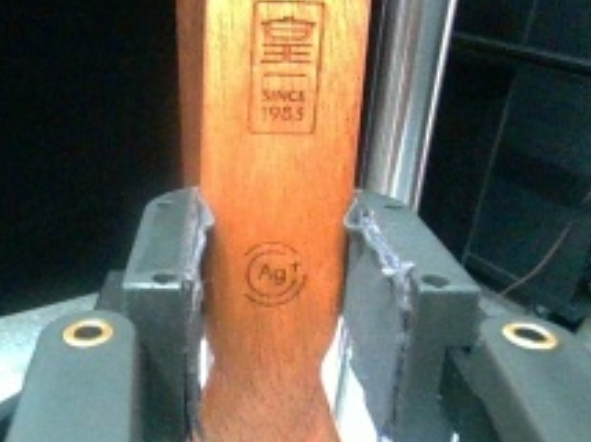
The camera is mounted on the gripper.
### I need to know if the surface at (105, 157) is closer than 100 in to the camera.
Yes

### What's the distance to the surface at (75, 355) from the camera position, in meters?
About 0.065 m

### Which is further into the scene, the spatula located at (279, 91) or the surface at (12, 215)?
The surface at (12, 215)

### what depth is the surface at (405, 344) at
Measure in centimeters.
About 8.0 cm

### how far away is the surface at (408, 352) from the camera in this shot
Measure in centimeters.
About 8.0 cm

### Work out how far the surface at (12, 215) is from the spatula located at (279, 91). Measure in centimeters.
About 124.8 cm

